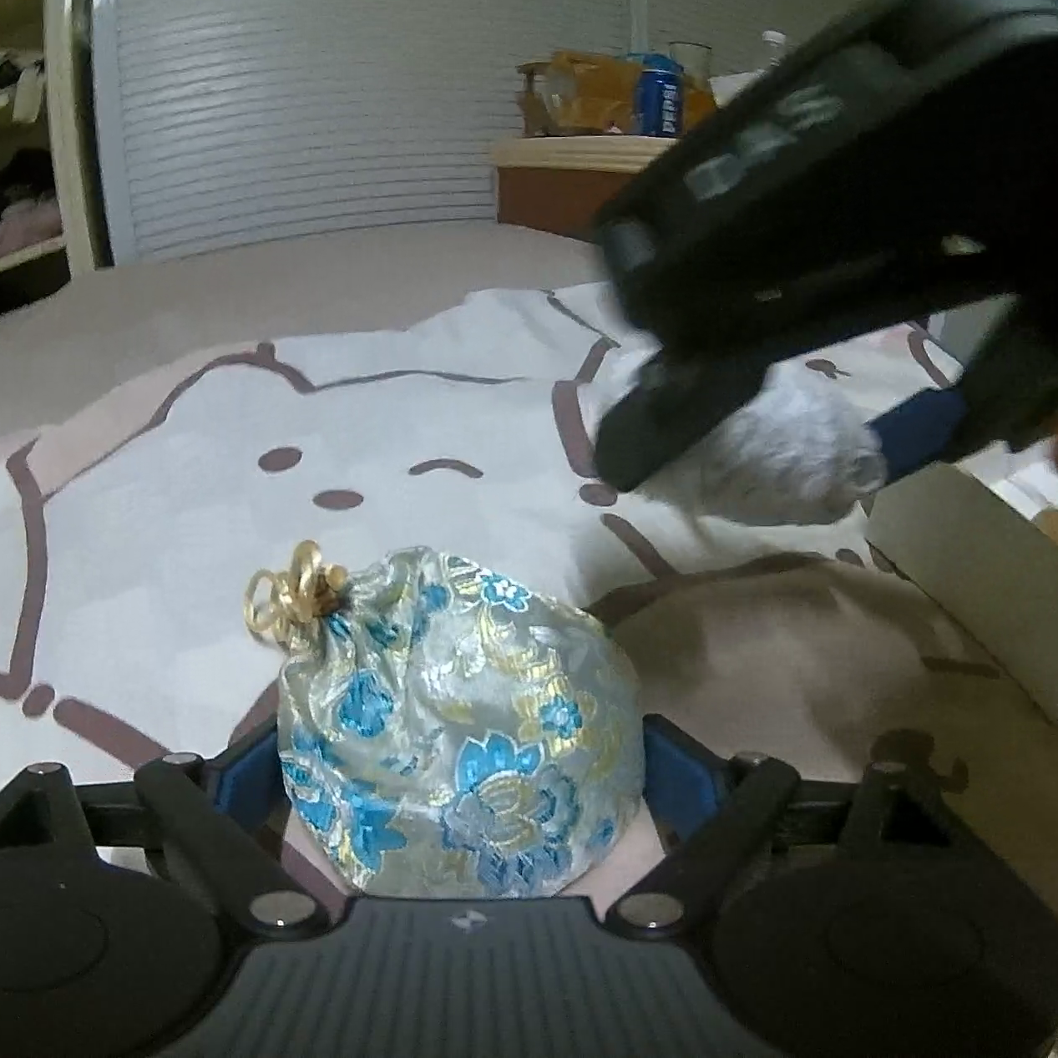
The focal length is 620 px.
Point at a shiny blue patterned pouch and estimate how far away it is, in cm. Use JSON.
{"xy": [461, 746], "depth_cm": 10.9}
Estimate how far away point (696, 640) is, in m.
0.17
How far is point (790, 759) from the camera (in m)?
0.13
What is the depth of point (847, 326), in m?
0.07
